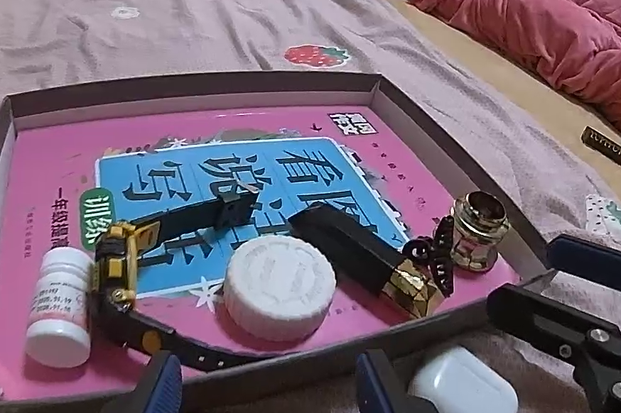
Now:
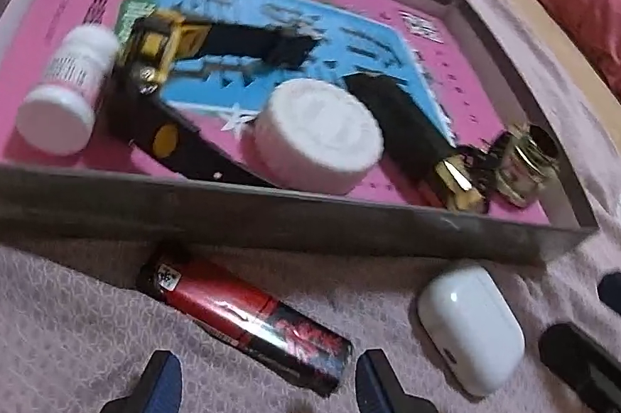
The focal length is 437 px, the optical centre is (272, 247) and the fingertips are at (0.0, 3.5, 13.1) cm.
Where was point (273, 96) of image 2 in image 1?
[231, 267]
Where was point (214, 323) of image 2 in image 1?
out of view
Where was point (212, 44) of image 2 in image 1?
[166, 231]
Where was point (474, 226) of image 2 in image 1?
[439, 319]
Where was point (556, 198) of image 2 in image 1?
[516, 248]
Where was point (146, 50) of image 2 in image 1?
[112, 273]
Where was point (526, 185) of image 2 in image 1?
[482, 253]
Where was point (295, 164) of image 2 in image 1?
[263, 325]
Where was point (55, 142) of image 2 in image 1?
[63, 361]
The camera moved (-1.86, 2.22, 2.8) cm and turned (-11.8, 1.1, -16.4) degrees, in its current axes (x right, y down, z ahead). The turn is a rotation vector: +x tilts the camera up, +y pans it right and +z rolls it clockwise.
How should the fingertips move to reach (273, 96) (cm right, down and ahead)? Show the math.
Same point in image 1: (231, 267)
Lens distortion: too large to triangulate
Estimated depth ≈ 16.0 cm
Right of the camera ≈ 0.1 cm
Down from the camera ≈ -5.8 cm
From the fingertips = (right, down, depth) − fingertips = (0.1, -5.8, 16.0) − (0.0, 3.5, 13.1) = (0.1, -9.3, 2.9) cm
Between the fingers? no
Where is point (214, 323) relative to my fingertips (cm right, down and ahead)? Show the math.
Same point in image 1: out of view, so can't triangulate
Estimated depth ≈ 14.2 cm
Right of the camera = (x − centre x) × depth / focal length = (214 − 272) × 14.2 / 437 = -1.9 cm
Down from the camera = (y − centre y) × depth / focal length = (323 − 247) × 14.2 / 437 = 2.5 cm
From the fingertips = (right, down, depth) − fingertips = (-1.9, 2.5, 14.2) − (0.0, 3.5, 13.1) = (-1.9, -1.0, 1.1) cm
Between the fingers? maybe
